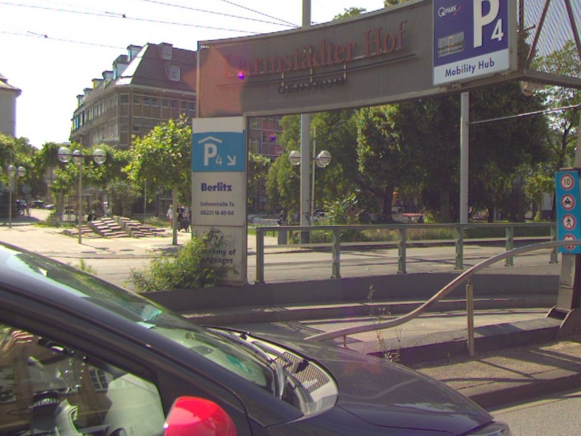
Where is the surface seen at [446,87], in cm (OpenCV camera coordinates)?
(192, -153, 701)

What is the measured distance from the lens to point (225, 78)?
29.5ft

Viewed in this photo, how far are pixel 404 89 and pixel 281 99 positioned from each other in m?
2.04

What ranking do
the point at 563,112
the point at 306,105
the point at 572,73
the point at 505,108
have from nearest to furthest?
the point at 572,73, the point at 306,105, the point at 505,108, the point at 563,112

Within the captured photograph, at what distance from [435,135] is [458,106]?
10.9 ft

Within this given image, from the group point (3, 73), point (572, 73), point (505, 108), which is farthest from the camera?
point (3, 73)

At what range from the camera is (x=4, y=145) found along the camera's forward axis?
46167 mm

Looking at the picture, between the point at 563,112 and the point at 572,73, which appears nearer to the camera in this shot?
the point at 572,73

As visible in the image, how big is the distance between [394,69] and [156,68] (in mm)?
71326

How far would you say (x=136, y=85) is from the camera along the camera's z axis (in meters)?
72.5

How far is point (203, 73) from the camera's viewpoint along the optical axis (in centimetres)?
919

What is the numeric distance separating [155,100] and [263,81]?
6853 centimetres

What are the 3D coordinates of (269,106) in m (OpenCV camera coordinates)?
(-0.30, -1.61, 8.66)

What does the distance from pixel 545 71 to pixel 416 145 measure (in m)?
23.7

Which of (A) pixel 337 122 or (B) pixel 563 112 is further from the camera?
(B) pixel 563 112

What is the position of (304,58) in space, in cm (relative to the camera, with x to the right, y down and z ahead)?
(21, -223, 834)

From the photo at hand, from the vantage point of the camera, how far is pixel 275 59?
27.9 feet

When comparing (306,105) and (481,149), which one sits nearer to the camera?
(306,105)

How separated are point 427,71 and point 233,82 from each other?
10.7 feet

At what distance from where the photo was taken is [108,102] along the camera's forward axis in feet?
248

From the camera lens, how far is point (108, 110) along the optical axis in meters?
75.6

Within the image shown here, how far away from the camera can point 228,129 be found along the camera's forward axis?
889 centimetres

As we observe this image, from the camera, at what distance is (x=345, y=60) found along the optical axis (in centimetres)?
794
